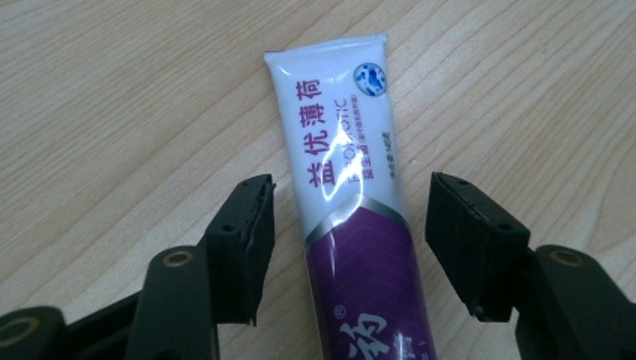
Q: Tell me the distance from the viewpoint to the spot at (9, 195). Answer in inches. Just the number.
A: 4.7
Q: Looking at this photo, what's the depth of the spot at (527, 132)? Answer in inches. Just the number.
A: 4.8
Q: In this picture, how far from the camera is the spot at (287, 215)? Answer in inches. Just the number.
A: 4.6
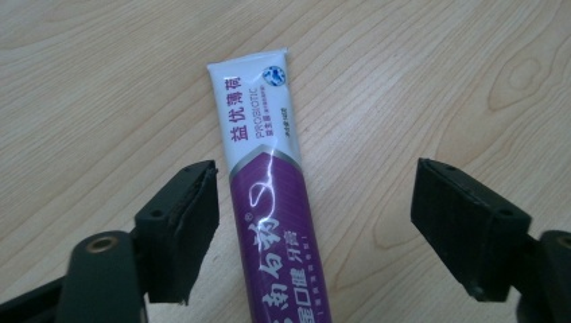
Q: Tell me the distance from the viewpoint to the spot at (210, 90). Answer in inches. Just the number.
A: 6.6
Q: Looking at this photo, what's the depth of the spot at (221, 67)? Answer in inches. Just the number.
A: 6.3
Q: In this picture, how far from the camera is the spot at (295, 151)? Answer in inches. Just the number.
A: 5.6
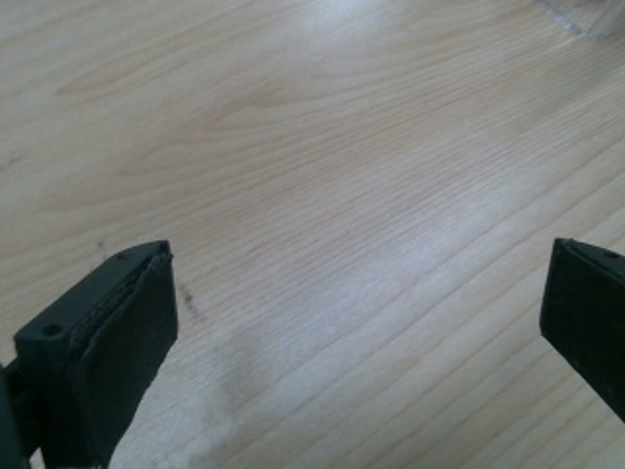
Q: Tell me the distance from the viewpoint to the spot at (541, 366). Answer in inches. Just the number.
A: 5.6
Q: Looking at this photo, what's the depth of the spot at (219, 143)? Answer in inches. Just the number.
A: 7.1
Q: In this picture, how far from the camera is the spot at (354, 417)? Answer in inches. Just the number.
A: 5.4
